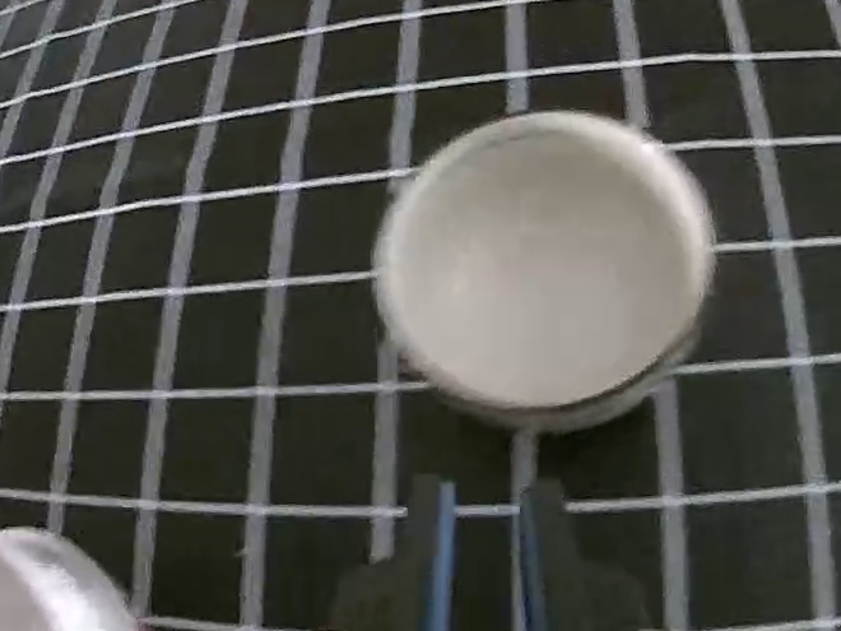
**Question:** What's the actual width across the plain white bowl at x=546, y=259? [cm] A rough figure will do.
**Answer:** 11 cm

**Question:** What distance separates the plain white bowl at x=546, y=259 from the camera? [cm] A rough figure will do.
**Answer:** 25 cm

